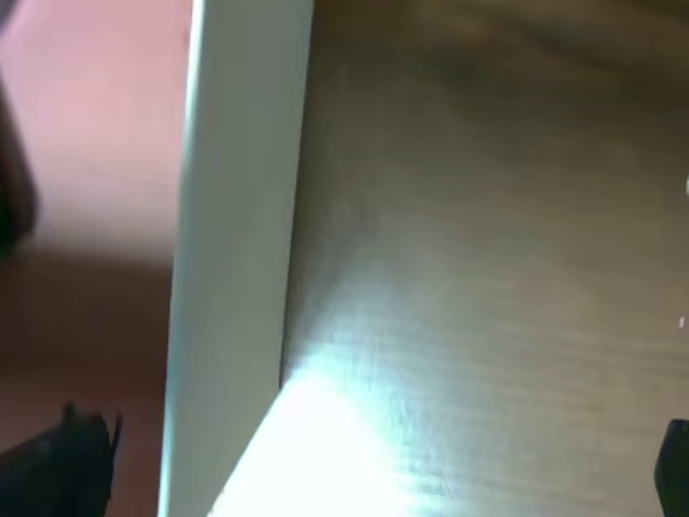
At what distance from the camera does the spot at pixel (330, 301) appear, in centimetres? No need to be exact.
I'd say 18 centimetres.
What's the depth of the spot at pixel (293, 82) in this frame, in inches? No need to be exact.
I'd say 6 inches.
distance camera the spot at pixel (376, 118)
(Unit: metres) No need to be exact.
0.17 metres from the camera.
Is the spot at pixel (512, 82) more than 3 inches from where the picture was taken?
Yes.
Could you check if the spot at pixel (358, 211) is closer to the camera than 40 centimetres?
Yes.
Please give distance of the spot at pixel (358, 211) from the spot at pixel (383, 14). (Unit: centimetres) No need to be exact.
The distance is about 6 centimetres.
